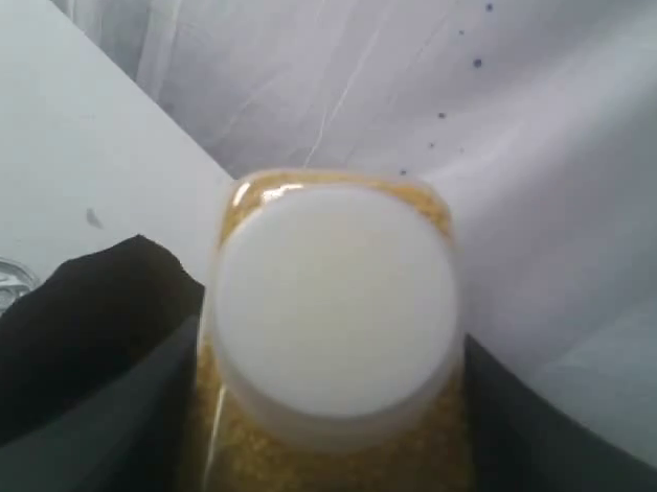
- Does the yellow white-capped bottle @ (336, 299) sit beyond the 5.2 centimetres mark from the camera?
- Yes.
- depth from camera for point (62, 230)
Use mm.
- 606 millimetres.
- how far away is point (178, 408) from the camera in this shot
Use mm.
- 87 millimetres.
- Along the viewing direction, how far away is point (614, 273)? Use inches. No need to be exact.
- 19 inches.
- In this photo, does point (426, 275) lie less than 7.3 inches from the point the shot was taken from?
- Yes.
